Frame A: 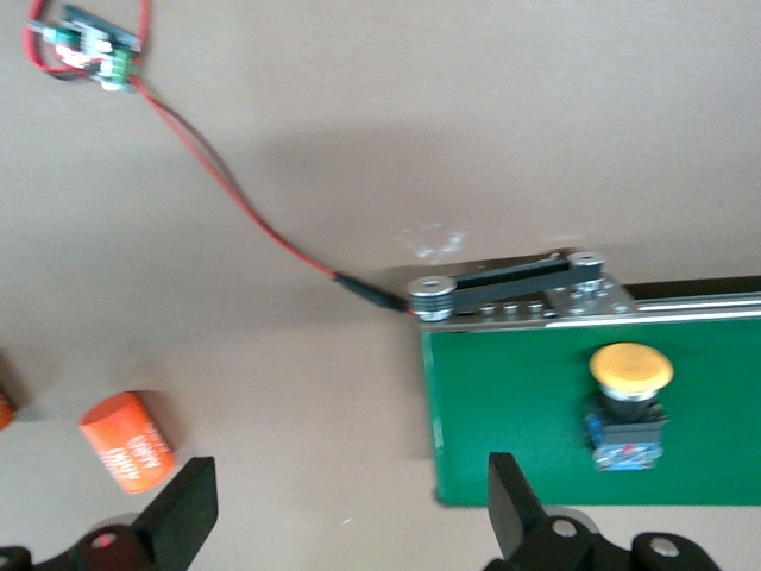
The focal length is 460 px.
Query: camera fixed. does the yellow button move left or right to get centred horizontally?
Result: left
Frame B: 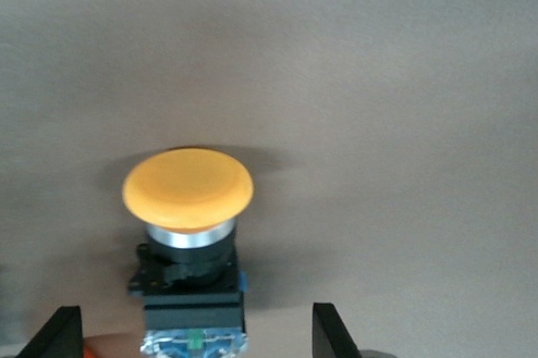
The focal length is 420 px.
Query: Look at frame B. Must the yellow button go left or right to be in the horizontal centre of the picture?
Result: right
